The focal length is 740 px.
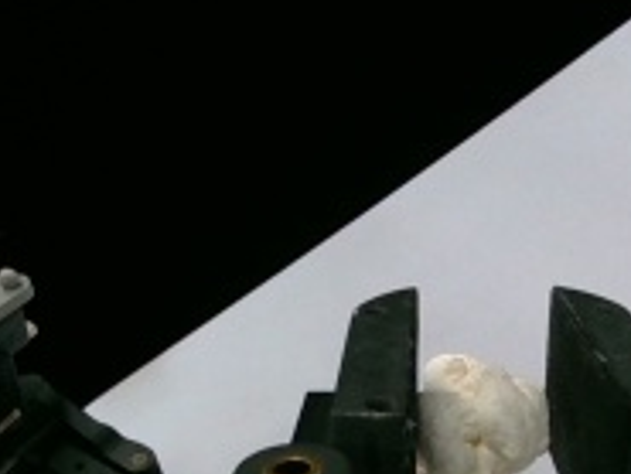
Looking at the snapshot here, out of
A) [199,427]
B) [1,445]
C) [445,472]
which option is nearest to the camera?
[445,472]

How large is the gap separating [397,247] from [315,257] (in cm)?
7.6

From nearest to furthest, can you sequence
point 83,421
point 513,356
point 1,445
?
1. point 1,445
2. point 83,421
3. point 513,356

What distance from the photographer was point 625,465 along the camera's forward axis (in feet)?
0.229

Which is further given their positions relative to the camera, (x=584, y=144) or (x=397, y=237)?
(x=397, y=237)

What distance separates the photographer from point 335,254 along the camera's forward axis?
1.711 feet

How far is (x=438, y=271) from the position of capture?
43.0cm

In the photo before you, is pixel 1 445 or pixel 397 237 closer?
pixel 1 445

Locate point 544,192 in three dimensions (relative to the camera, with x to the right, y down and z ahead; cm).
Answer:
(13.7, -2.7, 43.4)

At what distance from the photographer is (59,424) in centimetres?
24.3

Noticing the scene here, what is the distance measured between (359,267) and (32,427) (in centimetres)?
28.0

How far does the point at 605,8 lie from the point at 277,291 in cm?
102.0

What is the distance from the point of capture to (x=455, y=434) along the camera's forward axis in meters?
0.088

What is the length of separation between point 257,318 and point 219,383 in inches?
2.36

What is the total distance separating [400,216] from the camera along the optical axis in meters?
0.515

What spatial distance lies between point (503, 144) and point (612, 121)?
0.081 meters

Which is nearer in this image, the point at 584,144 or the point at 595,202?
the point at 595,202

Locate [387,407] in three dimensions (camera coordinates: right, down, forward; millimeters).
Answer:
(8, 18, 76)

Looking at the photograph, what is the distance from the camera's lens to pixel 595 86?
514mm

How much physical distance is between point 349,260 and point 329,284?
25 mm

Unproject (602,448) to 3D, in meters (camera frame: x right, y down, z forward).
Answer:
(0.031, 0.023, 0.076)

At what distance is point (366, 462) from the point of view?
0.241 feet

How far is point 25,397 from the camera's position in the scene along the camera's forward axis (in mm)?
236
